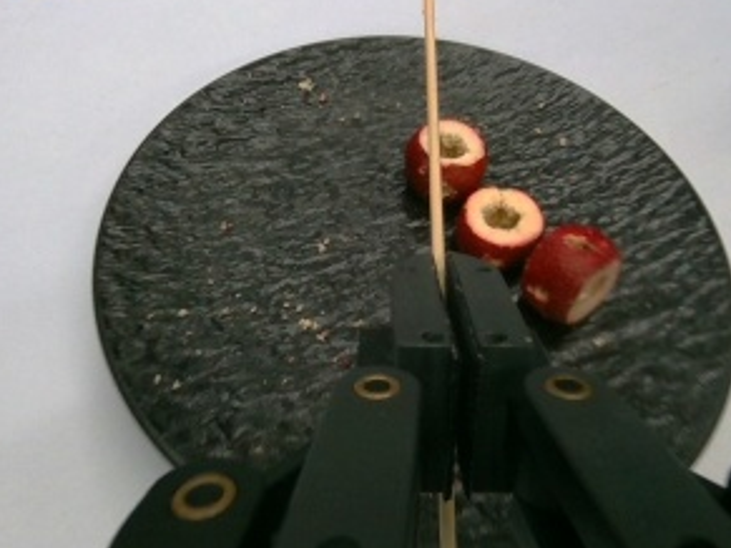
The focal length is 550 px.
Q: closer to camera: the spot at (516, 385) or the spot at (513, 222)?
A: the spot at (516, 385)
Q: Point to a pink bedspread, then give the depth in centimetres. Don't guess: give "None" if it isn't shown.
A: None
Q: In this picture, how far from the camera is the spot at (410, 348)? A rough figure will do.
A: 8 cm
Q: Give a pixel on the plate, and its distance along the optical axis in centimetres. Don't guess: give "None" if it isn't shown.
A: (229, 242), 18 cm
